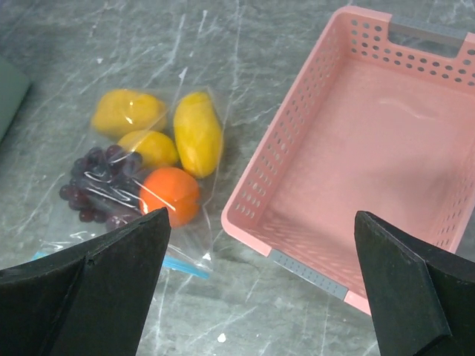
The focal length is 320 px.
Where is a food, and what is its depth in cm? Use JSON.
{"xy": [195, 122], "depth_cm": 41.7}
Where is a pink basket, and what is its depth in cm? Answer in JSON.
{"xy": [381, 141], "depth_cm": 40.0}
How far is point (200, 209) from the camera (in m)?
0.434
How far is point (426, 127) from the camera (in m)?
0.392
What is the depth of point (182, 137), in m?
0.415
